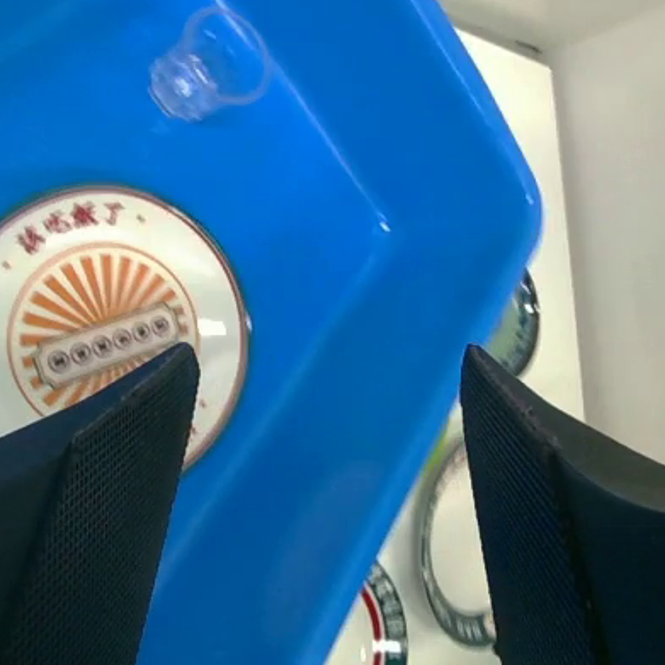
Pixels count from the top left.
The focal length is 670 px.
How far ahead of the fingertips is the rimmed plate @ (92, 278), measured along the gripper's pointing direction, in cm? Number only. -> 18.7
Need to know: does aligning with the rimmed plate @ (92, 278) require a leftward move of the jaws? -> yes
